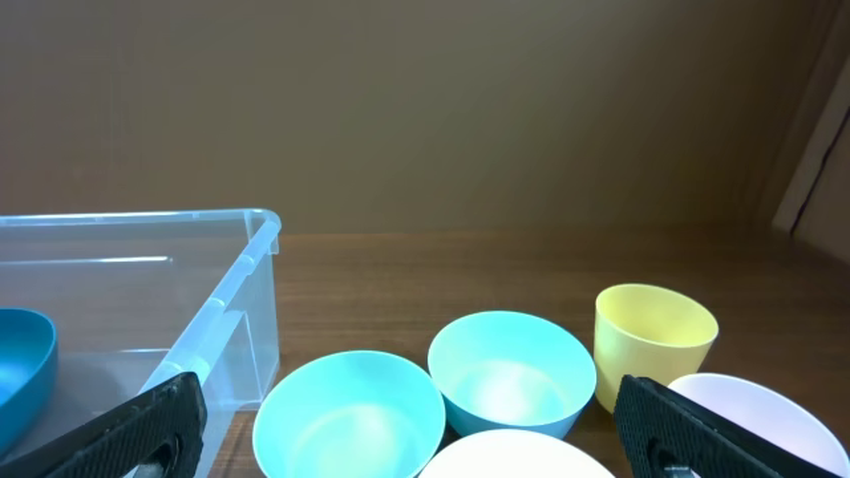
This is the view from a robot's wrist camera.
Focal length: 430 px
hand move to the blue bowl located at column 349, row 422: Left: 5.4 cm, down: 18.5 cm and forward: 16.0 cm
the container located at column 149, row 283 left/right from fingers: Left: 23.1 cm
forward distance from fingertips along the gripper's pointing direction to the yellow cup: 20.7 cm
fingers to the container located at column 149, row 283 forward along the gripper's pointing direction: 23.8 cm
gripper lateral delta to the yellow cup: Right: 18.4 cm
